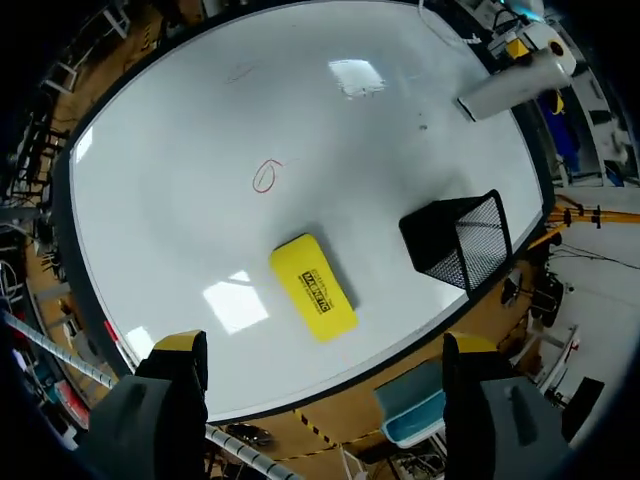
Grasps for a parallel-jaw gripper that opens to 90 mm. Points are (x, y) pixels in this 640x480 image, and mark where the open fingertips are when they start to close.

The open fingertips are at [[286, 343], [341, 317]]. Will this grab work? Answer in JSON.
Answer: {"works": false, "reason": "finger_hits_object"}

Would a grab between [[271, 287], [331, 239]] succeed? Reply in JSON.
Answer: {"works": true}

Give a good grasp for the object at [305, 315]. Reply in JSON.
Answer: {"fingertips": [[284, 302], [343, 271]]}

